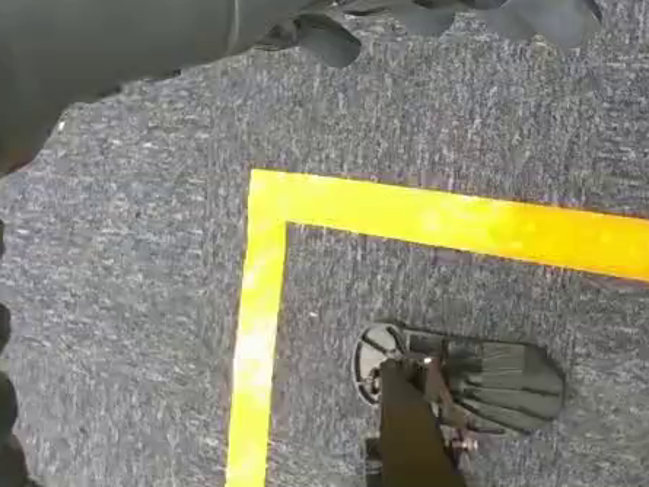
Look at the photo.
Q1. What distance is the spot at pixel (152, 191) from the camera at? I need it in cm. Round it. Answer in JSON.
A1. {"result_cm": 88}

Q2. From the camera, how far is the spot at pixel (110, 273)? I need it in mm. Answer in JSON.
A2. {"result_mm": 944}

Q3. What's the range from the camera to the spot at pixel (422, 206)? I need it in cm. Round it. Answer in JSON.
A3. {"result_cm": 66}

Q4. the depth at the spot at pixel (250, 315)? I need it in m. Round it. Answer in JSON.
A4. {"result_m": 0.81}

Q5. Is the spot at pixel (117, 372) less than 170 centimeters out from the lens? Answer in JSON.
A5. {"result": true}

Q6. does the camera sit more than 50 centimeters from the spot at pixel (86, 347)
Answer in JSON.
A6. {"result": true}

